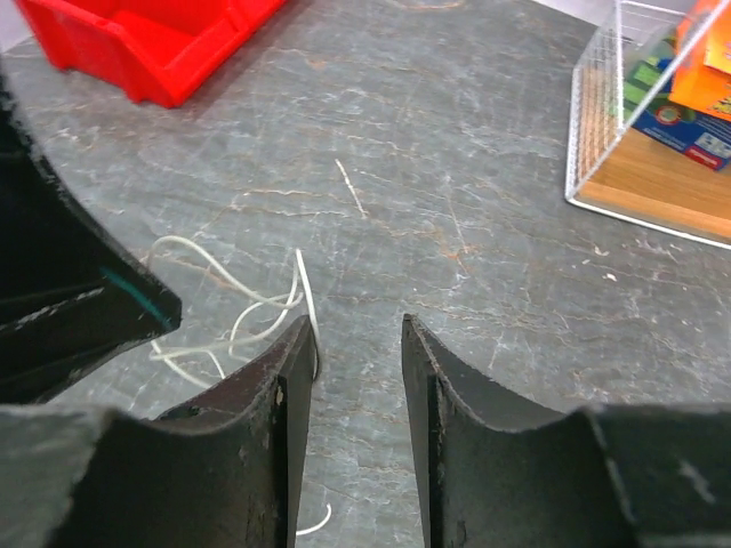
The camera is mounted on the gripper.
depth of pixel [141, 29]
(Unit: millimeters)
463

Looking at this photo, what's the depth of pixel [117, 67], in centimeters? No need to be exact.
39

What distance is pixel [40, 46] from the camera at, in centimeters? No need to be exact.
41

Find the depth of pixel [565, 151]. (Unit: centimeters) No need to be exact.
43

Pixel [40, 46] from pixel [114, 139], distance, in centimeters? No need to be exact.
12

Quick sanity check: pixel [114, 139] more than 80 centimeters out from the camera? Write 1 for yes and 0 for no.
0

